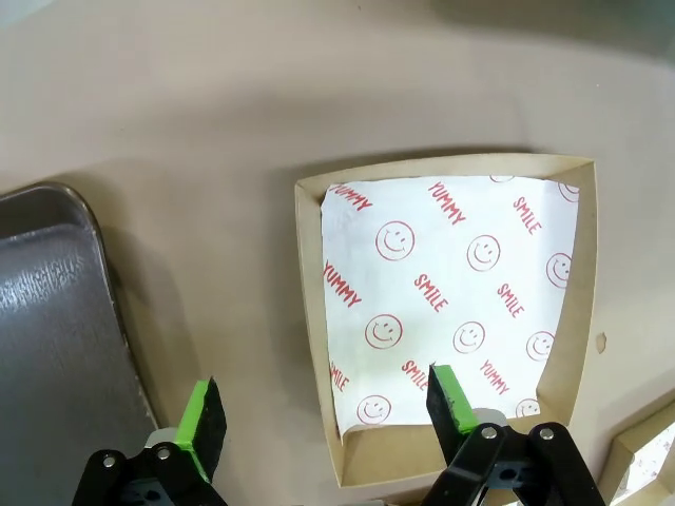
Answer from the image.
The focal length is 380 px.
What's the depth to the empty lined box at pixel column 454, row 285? The empty lined box at pixel column 454, row 285 sits 18.0 cm from the camera.
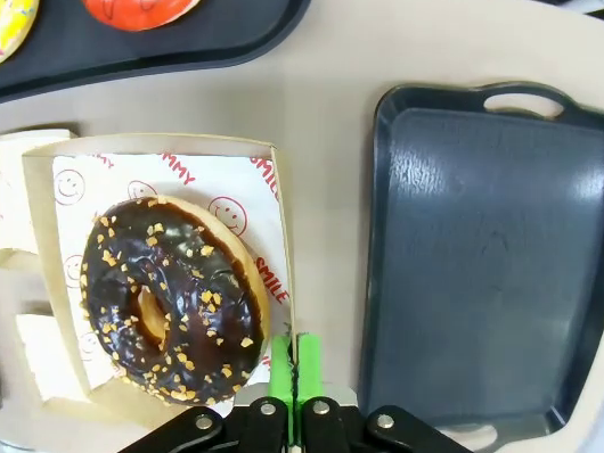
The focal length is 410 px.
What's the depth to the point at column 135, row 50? The point at column 135, row 50 sits 32.5 cm from the camera.
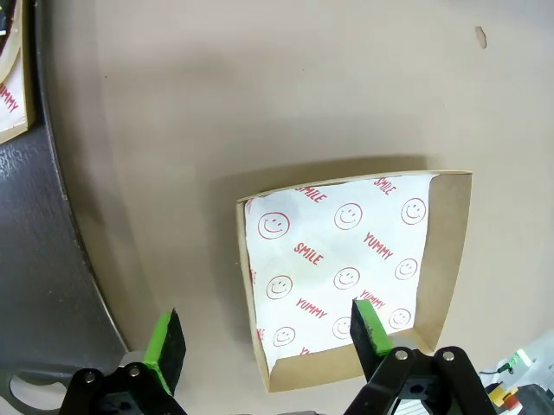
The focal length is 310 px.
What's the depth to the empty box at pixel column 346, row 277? The empty box at pixel column 346, row 277 sits 19.6 cm from the camera.
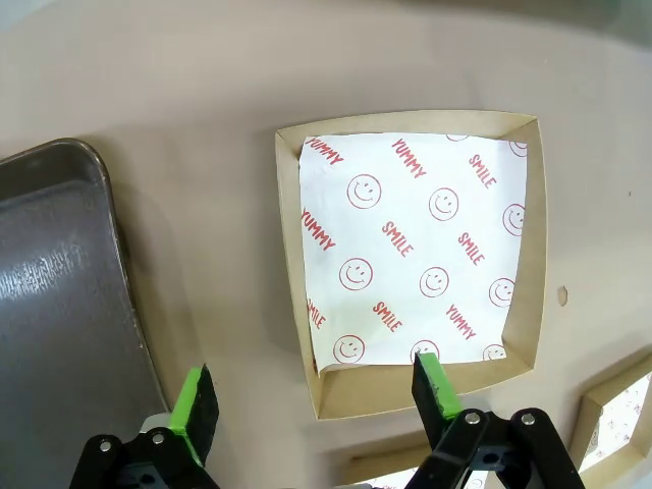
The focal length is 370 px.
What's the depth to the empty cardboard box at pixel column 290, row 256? The empty cardboard box at pixel column 290, row 256 sits 17.7 cm from the camera.
